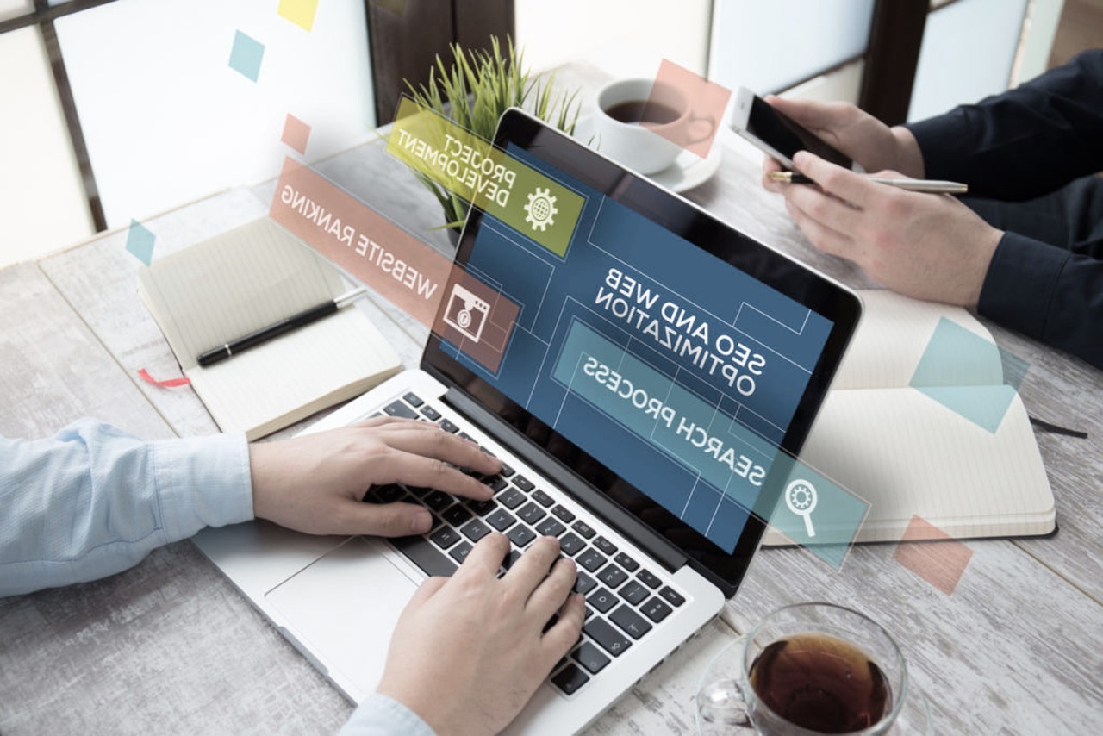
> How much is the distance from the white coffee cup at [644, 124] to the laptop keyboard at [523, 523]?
Approx. 0.5m
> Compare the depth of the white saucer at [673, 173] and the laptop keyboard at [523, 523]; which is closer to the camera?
The laptop keyboard
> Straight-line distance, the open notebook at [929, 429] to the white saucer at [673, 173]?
Approx. 0.4m
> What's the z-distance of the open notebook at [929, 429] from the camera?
Approx. 1.3m
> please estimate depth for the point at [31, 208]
Approx. 1.7m
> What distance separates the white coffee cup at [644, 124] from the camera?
Approx. 1.5m
